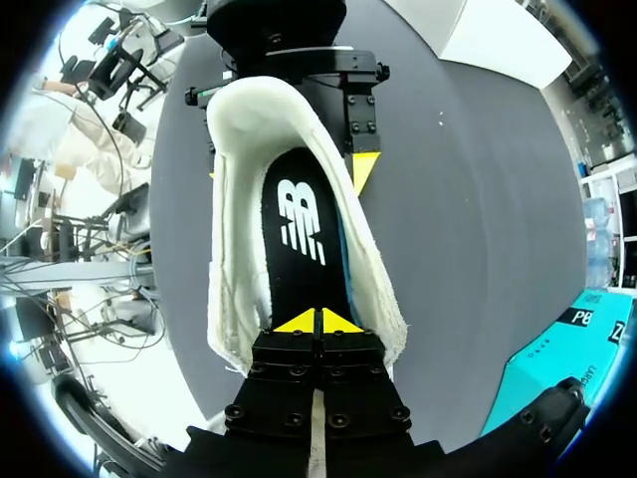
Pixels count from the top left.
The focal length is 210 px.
Of the point at (383, 255) and the point at (334, 74), the camera is closer to the point at (334, 74).
The image puts the insole @ (300, 240) at a depth of 13.4 centimeters.
In camera coordinates, the point at (183, 124) has a depth of 20.2 centimeters.
Seen from the camera, the point at (472, 282) lies at a depth of 16.1 centimeters.
